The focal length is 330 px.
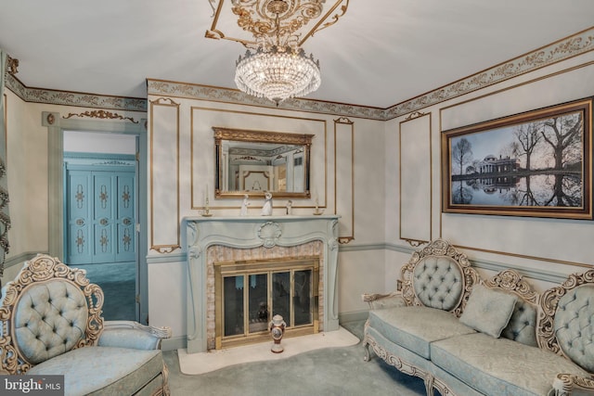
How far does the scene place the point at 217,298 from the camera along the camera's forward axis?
335 centimetres

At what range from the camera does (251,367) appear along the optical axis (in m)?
2.94

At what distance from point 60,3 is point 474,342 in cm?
345

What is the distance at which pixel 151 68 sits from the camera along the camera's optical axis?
9.66 feet

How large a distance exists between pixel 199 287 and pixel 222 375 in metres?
0.84

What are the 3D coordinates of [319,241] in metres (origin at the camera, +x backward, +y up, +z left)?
(-3.76, -0.50, -0.26)

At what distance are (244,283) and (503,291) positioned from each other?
7.74ft

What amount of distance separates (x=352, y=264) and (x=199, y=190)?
2.06m

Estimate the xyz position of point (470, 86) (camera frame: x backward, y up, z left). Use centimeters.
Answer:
(-320, 108, -168)

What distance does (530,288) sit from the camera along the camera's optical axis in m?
2.57

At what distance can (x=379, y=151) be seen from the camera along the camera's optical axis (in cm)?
430

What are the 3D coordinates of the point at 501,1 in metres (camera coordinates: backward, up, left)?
(-1.95, 1.16, -1.21)

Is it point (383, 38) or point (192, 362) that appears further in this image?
point (192, 362)

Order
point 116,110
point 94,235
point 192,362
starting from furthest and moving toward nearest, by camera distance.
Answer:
point 94,235 → point 116,110 → point 192,362

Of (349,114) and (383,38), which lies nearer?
(383,38)

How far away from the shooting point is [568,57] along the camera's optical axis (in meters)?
2.44

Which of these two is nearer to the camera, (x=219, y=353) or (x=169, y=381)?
(x=169, y=381)

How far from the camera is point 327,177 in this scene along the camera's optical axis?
13.2 feet

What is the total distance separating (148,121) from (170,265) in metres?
1.46

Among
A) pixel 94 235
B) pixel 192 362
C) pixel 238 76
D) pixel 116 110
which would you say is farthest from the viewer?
pixel 94 235

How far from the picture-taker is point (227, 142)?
3.56m

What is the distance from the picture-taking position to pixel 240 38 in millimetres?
2395

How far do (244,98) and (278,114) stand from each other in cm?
43
